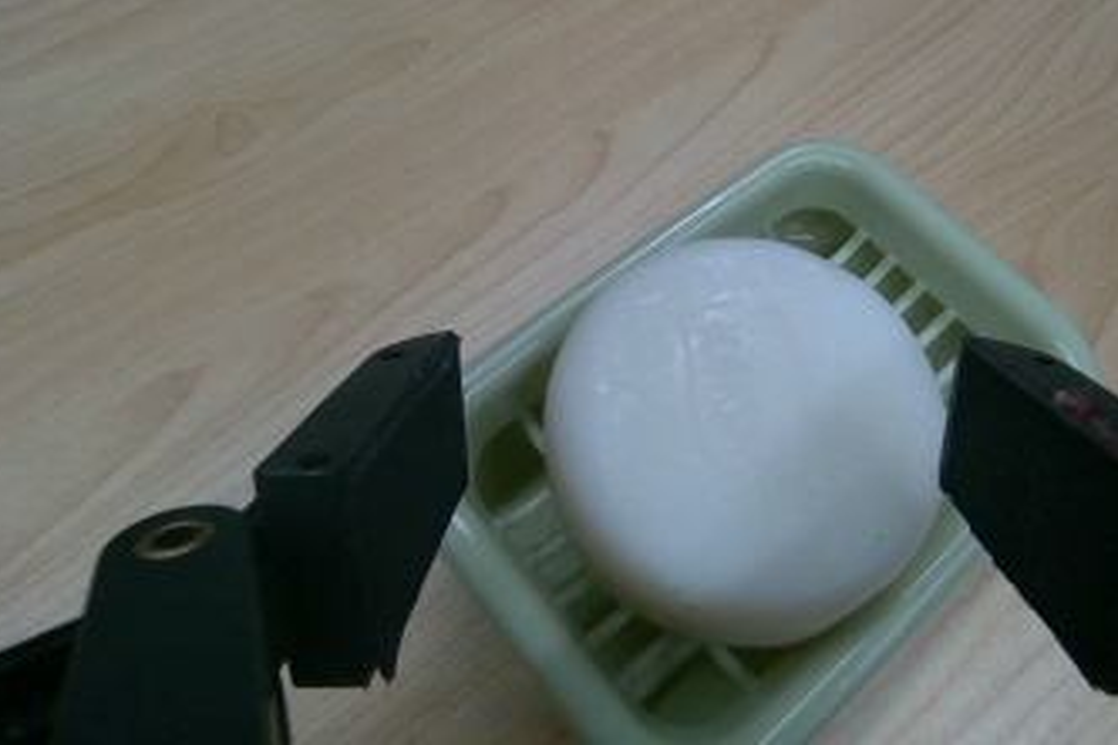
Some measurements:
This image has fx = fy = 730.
Is the width of the round white soap bar above 100 mm?
[1] Yes
[2] No
2
Looking at this photo, what's the depth of the pale green slatted soap dish?
[1] 120 mm
[2] 61 mm
1
